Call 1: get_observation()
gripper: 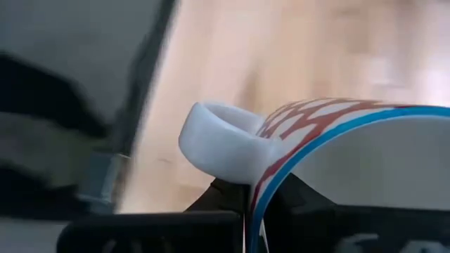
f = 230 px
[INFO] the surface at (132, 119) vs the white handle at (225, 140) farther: the surface at (132, 119)
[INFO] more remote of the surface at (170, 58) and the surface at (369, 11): the surface at (369, 11)
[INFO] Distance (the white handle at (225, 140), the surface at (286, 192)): 1.1 inches
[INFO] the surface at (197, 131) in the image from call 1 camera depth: 3.4 inches
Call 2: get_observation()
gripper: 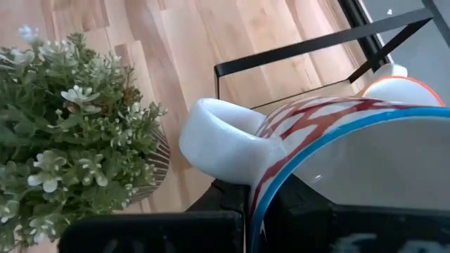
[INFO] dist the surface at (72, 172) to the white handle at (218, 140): 4.3 inches
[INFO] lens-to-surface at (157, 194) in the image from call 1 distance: 9.7 inches
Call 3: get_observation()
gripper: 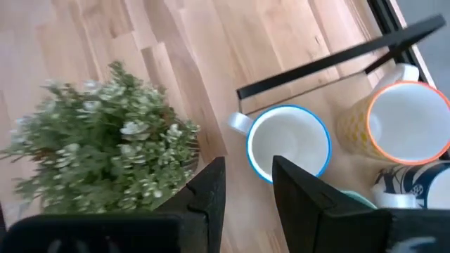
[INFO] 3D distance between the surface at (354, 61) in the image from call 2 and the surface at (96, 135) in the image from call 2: 16.1 inches
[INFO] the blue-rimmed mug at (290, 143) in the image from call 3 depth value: 9.8 inches
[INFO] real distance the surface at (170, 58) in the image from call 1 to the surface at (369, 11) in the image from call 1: 12.4 inches
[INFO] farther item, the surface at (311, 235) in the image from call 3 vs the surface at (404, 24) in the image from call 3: the surface at (404, 24) in the image from call 3
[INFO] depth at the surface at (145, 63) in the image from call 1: 10.9 inches
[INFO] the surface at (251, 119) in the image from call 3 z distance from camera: 9.8 inches
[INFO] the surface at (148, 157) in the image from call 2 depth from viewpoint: 7.6 inches
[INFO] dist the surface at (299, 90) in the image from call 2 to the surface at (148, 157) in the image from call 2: 10.8 inches
